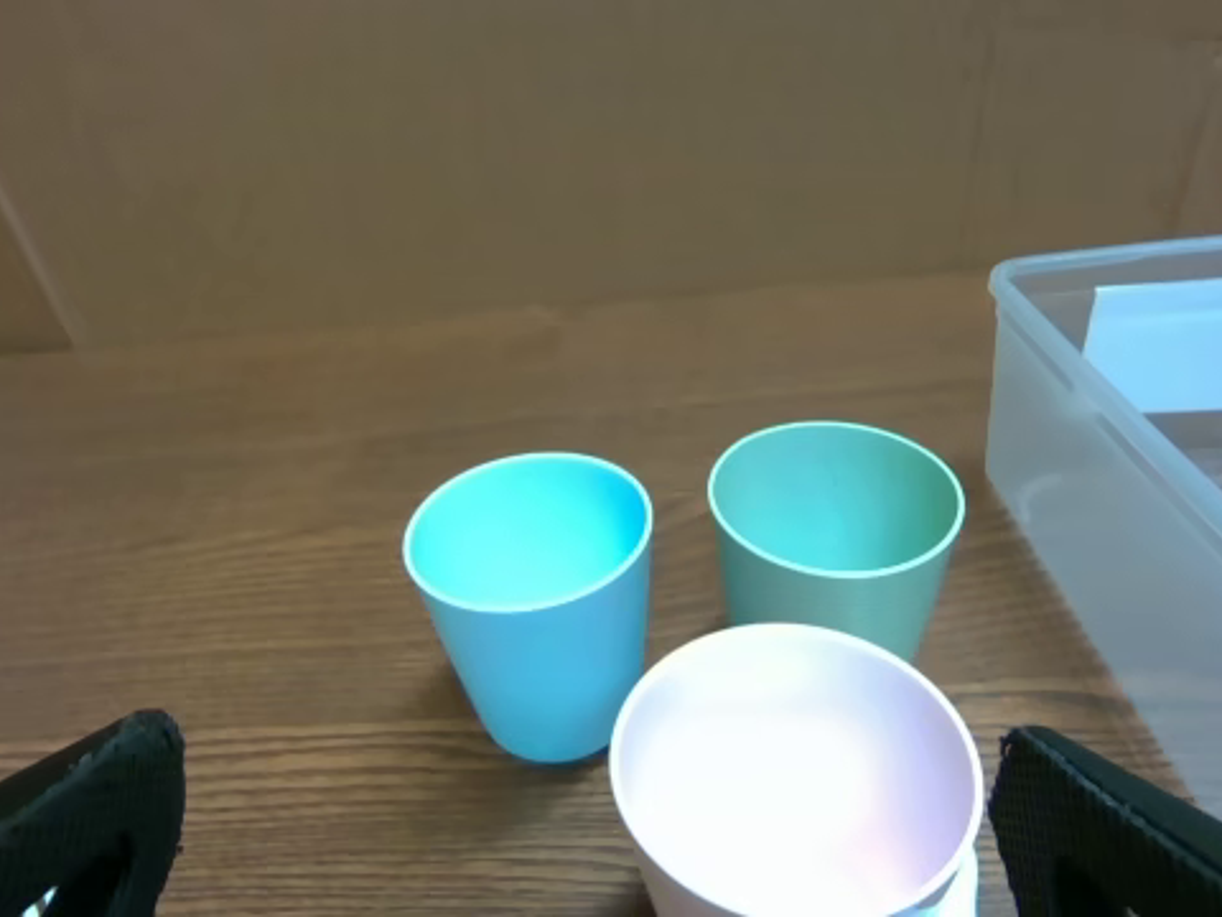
Which one, the blue cup near (528, 533) or the green cup near (838, 505), is not the rightmost of the two? Answer: The blue cup.
To slide the green cup near (838, 505) away from the blue cup near (528, 533), which way do I push it, left or right, from the camera's view? Answer: Right.
